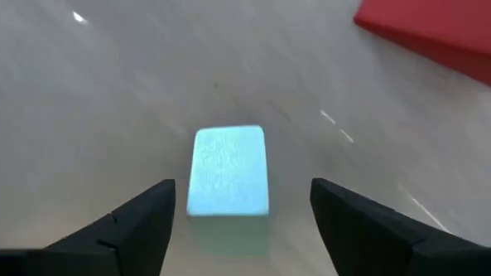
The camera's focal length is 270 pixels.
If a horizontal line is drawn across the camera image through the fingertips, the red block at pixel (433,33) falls above it.
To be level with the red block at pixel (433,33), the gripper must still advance 8 mm.
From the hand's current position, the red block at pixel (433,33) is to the right.
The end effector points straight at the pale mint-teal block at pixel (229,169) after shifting 8 mm to the left and 6 mm up.
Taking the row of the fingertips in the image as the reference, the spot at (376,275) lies below it.
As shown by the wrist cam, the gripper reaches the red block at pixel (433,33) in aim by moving up.
